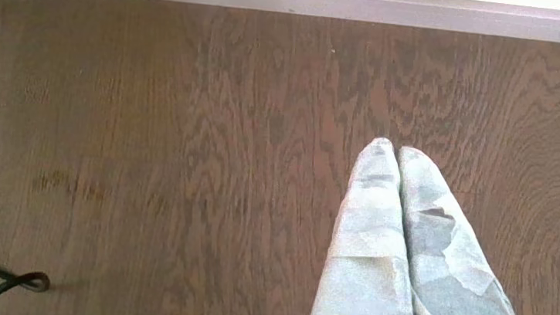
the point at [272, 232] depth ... 642 millimetres
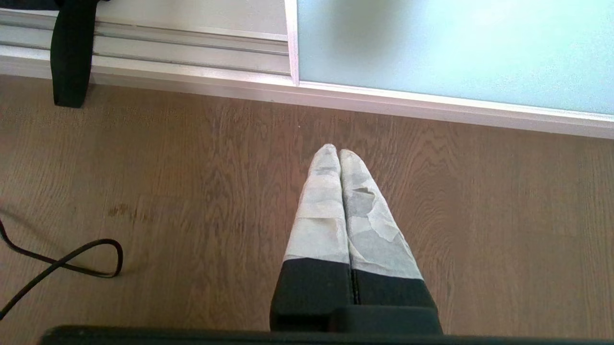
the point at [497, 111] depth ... 614 millimetres
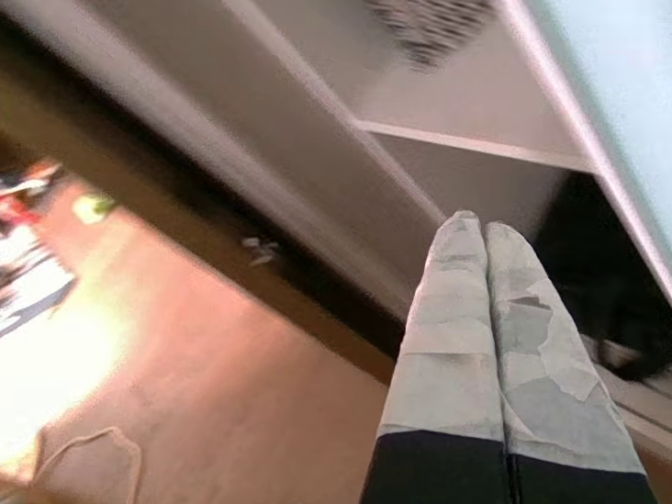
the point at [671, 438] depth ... 697 millimetres
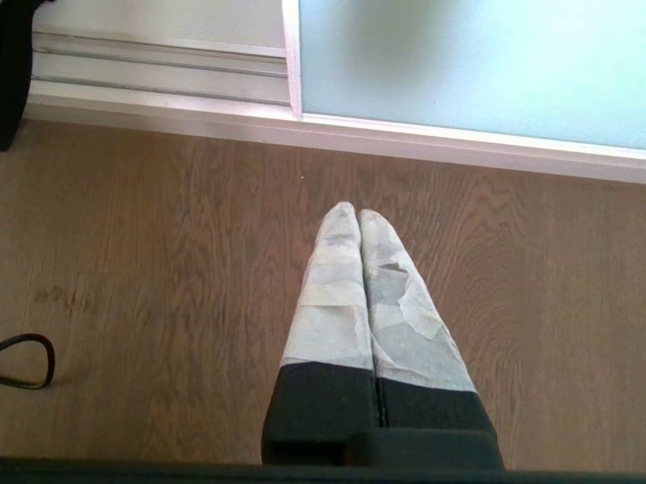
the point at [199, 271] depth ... 635 millimetres
